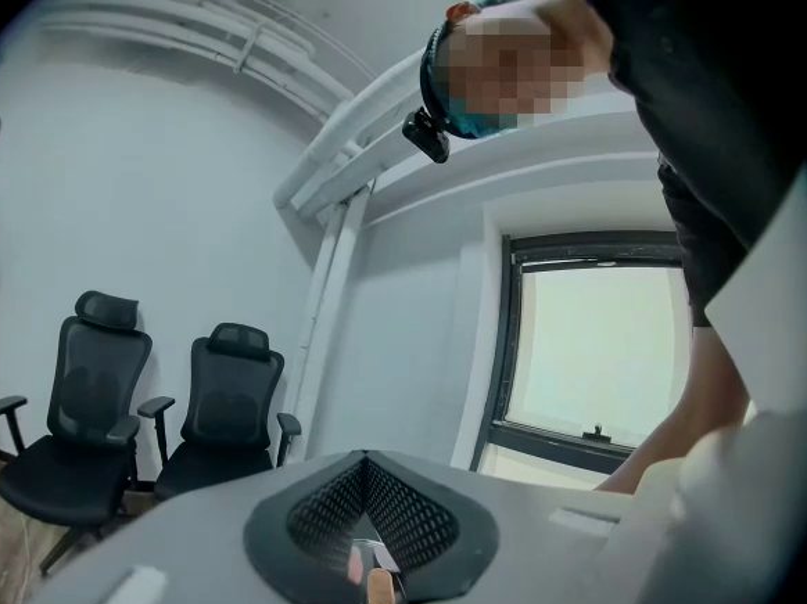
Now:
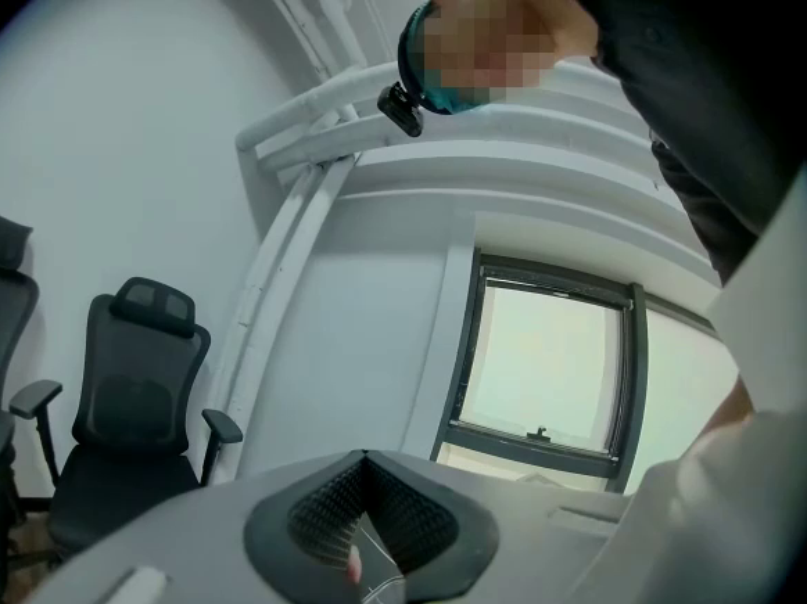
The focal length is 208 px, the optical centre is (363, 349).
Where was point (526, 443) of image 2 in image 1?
[579, 445]
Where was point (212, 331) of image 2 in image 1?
[285, 355]
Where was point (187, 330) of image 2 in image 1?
[265, 355]
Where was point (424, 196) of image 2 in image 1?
[437, 201]
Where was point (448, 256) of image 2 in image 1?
[461, 257]
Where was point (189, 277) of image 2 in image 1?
[265, 316]
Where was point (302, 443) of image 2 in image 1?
[355, 441]
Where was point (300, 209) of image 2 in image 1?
[333, 246]
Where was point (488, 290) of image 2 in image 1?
[527, 277]
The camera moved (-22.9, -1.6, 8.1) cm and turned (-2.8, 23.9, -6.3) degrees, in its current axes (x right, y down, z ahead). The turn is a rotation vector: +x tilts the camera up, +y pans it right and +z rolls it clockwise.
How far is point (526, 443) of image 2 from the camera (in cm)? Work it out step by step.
Match in image 1: (579, 445)
Lens distortion: too large to triangulate
Estimated depth ≈ 72.4 cm
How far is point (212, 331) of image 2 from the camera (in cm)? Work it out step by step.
Match in image 1: (285, 355)
Lens distortion: too large to triangulate
Estimated depth ≈ 94.0 cm
